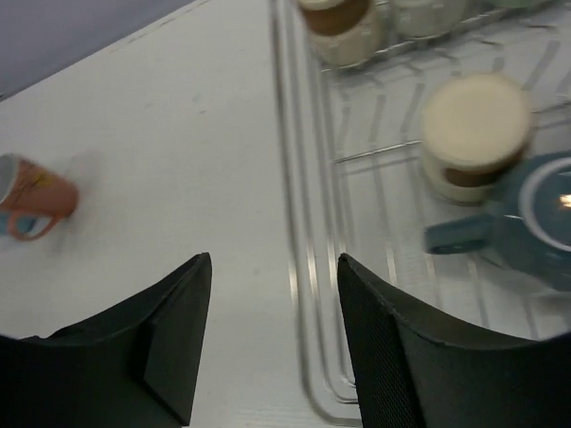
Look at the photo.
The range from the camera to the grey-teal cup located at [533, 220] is 180 mm.
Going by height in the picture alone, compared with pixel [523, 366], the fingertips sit higher.
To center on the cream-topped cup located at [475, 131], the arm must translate right.
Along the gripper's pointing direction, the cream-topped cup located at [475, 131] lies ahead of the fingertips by 100 mm.
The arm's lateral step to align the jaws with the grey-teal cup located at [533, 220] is 128 mm to the right.
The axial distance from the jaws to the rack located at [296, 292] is 93 mm.
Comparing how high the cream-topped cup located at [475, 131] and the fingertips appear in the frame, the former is higher.
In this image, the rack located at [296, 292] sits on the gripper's right.
